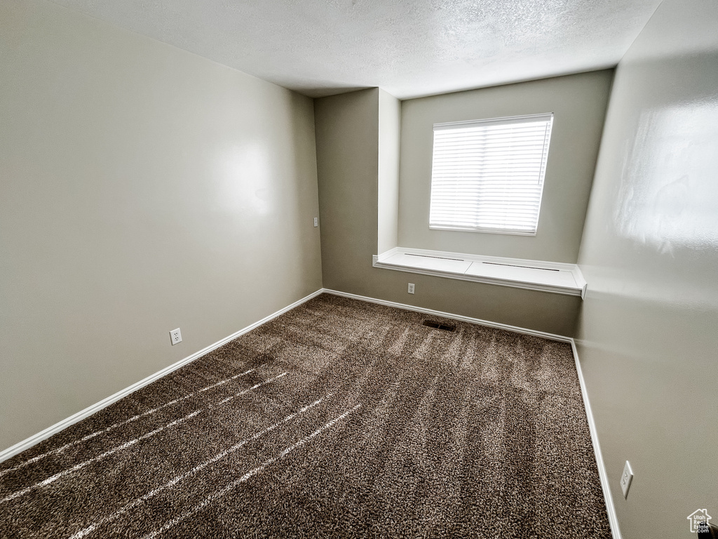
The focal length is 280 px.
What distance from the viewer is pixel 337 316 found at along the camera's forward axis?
3271 millimetres

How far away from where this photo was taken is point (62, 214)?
1.63 metres

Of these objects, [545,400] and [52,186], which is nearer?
[52,186]

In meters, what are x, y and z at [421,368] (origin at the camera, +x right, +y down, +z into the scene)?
(0.52, 0.81, 2.34)

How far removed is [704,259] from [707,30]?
2.85ft

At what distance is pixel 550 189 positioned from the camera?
2.88 m

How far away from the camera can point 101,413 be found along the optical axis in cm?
188

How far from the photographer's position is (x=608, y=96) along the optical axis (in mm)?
2486

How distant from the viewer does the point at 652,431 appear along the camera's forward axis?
104cm

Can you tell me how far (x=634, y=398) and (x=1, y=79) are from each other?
128 inches

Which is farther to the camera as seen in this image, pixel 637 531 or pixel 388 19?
pixel 388 19

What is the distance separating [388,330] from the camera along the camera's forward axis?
295cm

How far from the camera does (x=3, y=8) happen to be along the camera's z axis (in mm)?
1347

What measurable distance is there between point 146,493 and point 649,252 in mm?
2614

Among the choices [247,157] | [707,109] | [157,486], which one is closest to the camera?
[707,109]

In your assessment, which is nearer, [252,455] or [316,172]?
[252,455]

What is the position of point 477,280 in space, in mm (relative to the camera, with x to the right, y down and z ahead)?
(1207, 111, 2912)

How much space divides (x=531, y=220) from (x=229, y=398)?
3266 millimetres

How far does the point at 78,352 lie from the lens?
1774 millimetres

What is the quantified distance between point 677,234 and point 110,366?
3095 mm

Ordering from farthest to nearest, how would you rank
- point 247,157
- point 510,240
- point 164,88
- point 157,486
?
point 510,240
point 247,157
point 164,88
point 157,486

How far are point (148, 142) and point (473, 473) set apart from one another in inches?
112

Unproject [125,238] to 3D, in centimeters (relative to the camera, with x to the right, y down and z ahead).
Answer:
(-156, -20, 190)
